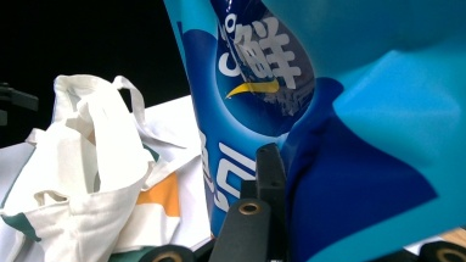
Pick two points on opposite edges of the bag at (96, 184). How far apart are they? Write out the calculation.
Physical span ~ 23.6 cm
Endpoints: (30, 158), (178, 216)
Span in the image = sqrt((178 - 30)**2 + (216 - 158)**2) = 159 px
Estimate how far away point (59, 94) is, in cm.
45.3
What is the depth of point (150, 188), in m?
0.36
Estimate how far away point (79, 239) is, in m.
0.27
